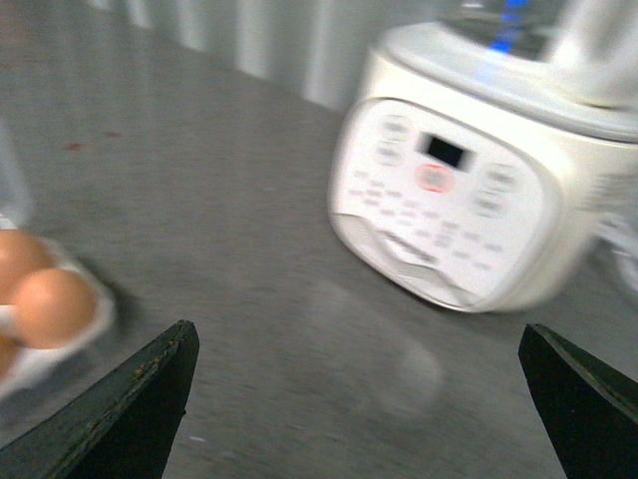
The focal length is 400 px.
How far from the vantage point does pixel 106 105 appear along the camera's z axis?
0.53 meters

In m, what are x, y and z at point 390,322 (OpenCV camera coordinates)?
(0.055, 0.061, 0.309)

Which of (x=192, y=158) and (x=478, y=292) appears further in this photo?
(x=192, y=158)

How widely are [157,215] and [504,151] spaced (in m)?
0.30

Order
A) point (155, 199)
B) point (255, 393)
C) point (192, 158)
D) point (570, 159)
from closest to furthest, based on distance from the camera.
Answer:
point (570, 159), point (255, 393), point (155, 199), point (192, 158)

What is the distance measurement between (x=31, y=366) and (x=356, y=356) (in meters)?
0.19

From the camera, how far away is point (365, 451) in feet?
0.75

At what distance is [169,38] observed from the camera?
2.328ft

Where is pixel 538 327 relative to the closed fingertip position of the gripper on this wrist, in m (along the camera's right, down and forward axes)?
(0.045, -0.002, -0.005)

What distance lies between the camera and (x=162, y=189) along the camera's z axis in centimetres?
40.5

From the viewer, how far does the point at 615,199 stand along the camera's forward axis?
0.23 metres

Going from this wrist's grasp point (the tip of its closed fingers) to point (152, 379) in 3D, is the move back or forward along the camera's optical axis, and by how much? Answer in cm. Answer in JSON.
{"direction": "back", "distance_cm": 2.2}

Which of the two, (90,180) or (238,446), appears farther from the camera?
(90,180)

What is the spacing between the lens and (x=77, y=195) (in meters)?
0.38

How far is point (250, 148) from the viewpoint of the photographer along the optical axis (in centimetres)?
50.0

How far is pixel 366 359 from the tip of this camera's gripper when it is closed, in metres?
0.19

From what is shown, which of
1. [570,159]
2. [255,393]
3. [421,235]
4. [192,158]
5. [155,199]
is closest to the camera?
[570,159]

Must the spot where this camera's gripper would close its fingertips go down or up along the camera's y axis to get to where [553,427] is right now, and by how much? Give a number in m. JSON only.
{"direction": "down", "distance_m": 0.018}

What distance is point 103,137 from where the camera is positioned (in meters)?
0.47

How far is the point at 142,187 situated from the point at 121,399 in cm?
37.3

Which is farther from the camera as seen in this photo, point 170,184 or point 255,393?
point 170,184

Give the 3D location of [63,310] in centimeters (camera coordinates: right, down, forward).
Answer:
(-14.5, 3.7, 22.2)

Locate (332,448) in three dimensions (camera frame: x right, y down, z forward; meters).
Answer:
(0.007, 0.117, 0.227)

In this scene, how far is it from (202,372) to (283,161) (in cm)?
29.7

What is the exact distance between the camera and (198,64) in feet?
2.30

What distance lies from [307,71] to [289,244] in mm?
340

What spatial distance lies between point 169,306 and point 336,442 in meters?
0.15
